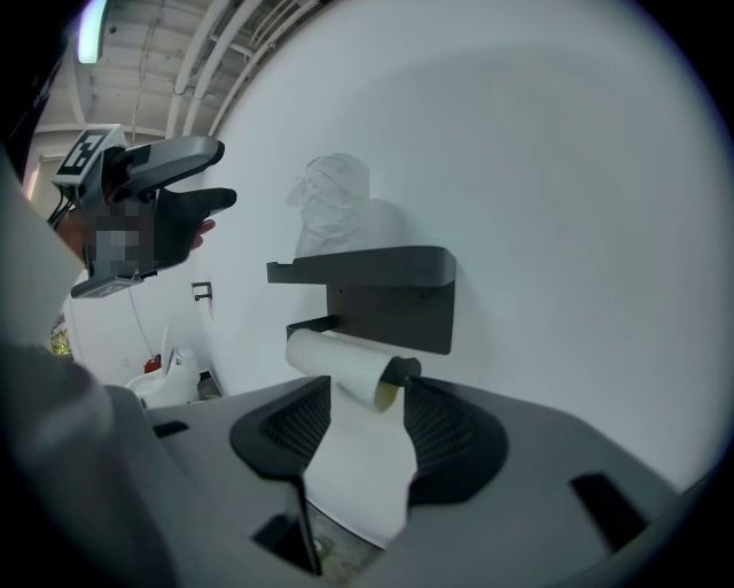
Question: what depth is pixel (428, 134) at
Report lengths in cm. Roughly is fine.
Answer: It's 14 centimeters away.

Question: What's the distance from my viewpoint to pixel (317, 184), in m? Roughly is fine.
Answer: I'd estimate 0.13 meters.

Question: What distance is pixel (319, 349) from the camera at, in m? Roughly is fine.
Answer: About 0.13 meters.

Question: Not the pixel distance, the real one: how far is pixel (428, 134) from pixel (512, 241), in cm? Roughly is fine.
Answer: Just about 14 centimeters.

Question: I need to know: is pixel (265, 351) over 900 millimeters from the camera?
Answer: No.

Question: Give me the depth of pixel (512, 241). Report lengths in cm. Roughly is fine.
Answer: The camera is 12 centimeters from pixel (512, 241).

